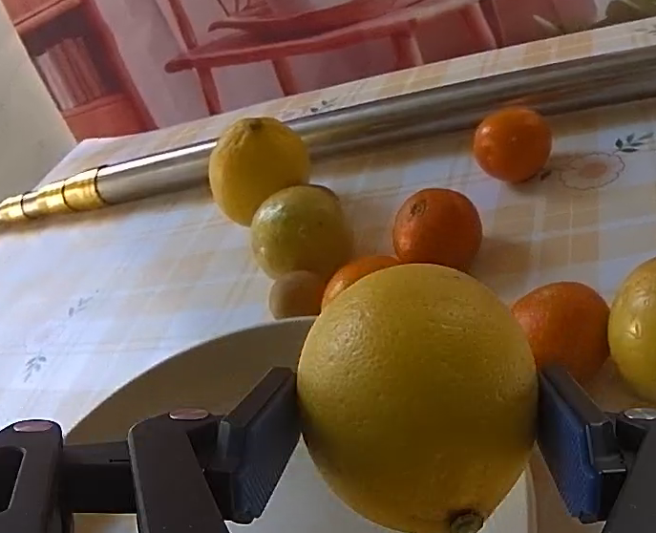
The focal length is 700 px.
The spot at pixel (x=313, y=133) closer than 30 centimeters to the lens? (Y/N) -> N.
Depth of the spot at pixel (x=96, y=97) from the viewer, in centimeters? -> Around 105.5 centimeters.
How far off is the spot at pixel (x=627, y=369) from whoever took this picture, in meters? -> Around 0.201 meters.
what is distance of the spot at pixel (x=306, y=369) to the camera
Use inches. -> Around 5.2 inches.
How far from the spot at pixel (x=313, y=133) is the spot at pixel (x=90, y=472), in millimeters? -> Around 357 millimeters.
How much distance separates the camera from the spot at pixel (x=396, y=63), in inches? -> Around 33.5 inches.
